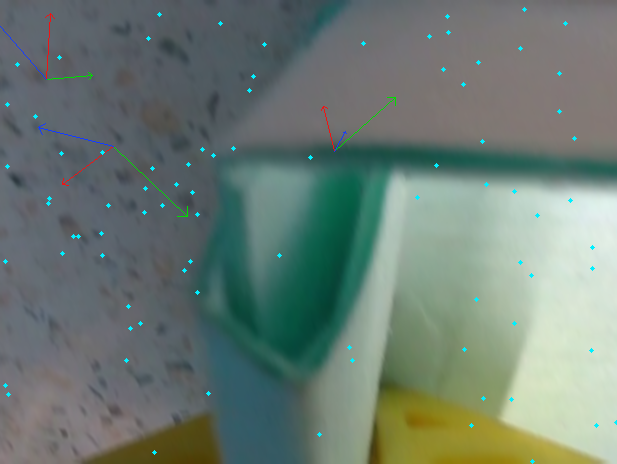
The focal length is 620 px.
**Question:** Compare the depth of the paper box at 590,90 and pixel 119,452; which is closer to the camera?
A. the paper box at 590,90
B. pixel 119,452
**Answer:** A. the paper box at 590,90

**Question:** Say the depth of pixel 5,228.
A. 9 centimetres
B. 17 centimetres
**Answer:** A. 9 centimetres

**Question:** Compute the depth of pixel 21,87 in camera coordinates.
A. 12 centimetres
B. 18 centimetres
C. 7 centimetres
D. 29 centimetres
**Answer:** C. 7 centimetres

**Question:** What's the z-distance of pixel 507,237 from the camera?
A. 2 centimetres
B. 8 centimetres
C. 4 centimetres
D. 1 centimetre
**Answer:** B. 8 centimetres

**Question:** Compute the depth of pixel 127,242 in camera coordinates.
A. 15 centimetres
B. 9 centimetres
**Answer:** B. 9 centimetres

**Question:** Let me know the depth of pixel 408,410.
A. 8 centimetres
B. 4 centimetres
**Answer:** A. 8 centimetres

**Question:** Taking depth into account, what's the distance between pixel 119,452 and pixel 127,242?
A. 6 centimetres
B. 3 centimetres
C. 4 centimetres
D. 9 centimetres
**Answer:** B. 3 centimetres

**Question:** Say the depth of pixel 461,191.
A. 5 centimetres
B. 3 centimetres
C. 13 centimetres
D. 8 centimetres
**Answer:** D. 8 centimetres

